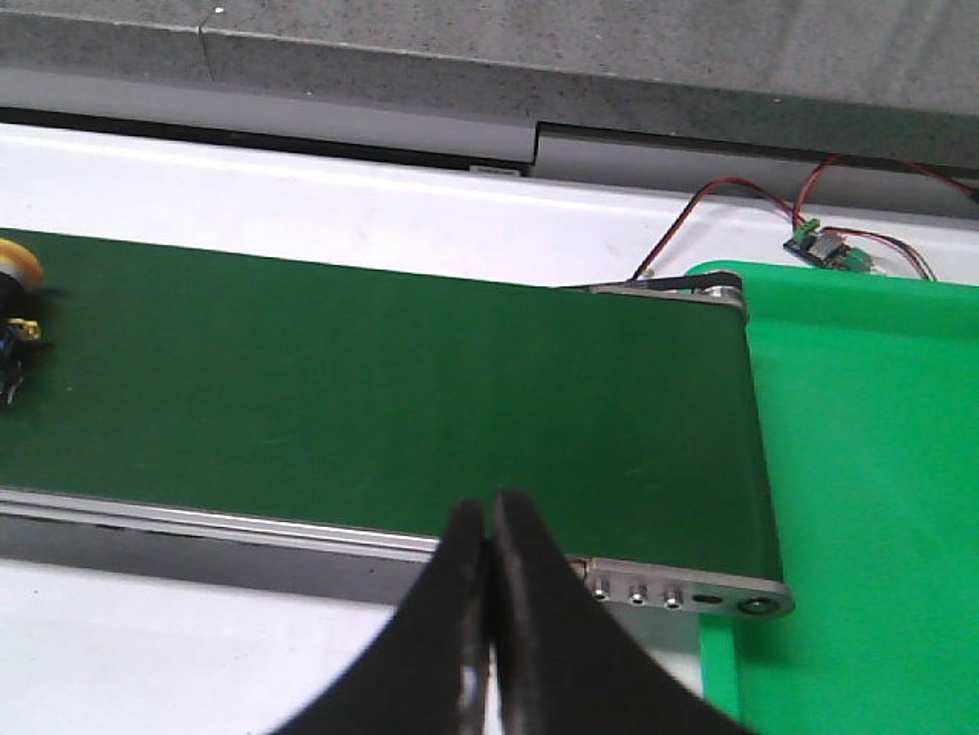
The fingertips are 22.8 cm off the table.
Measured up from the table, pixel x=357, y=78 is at 7.4 cm.
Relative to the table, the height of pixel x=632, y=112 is 7.1 cm.
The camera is 33.8 cm above the table.
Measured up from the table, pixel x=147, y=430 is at 6.4 cm.
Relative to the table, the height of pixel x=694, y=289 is 6.3 cm.
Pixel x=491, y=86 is 7.9 cm above the table.
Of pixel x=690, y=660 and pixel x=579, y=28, pixel x=579, y=28 is higher.
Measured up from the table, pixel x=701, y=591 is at 5.9 cm.
